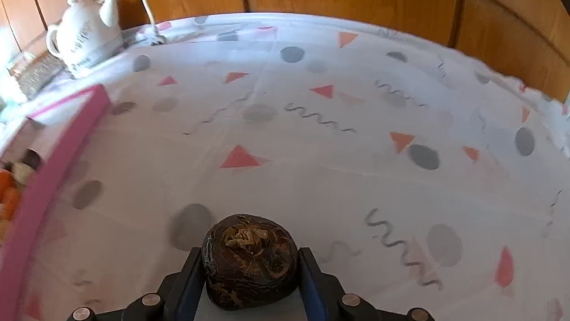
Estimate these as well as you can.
The dark brown wrinkled fruit measures 42 mm across.
